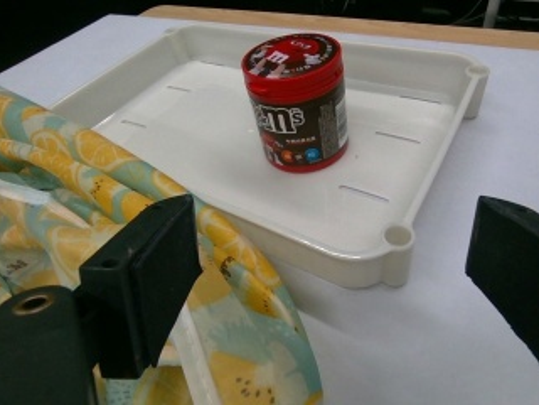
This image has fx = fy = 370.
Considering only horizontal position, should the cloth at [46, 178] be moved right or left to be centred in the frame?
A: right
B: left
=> A
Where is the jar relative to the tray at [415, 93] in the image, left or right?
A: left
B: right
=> A
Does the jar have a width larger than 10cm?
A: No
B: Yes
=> A
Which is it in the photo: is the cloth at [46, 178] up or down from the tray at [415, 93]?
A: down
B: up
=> A
